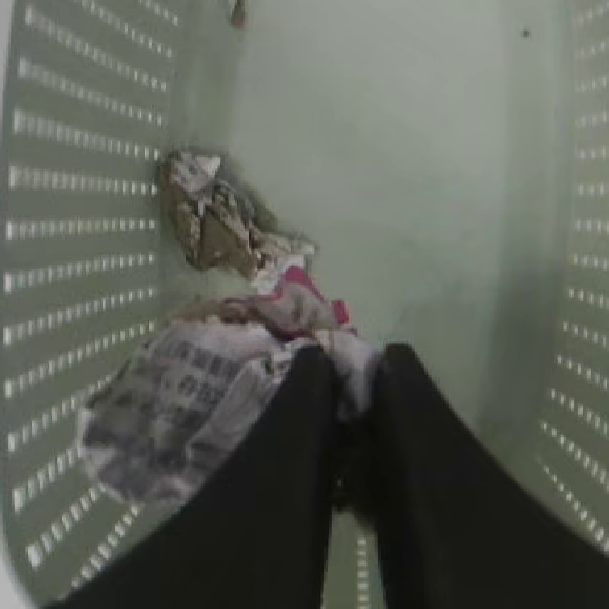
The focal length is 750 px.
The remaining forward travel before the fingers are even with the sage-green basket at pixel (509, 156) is 13.0 centimeters.
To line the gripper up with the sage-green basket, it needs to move 5.5 centimeters to the right.
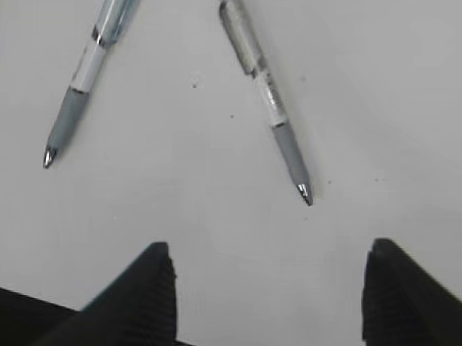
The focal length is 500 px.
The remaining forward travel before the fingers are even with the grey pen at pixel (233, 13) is 20.4 centimeters.
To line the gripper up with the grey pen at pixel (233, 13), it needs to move 1.6 centimeters to the left.
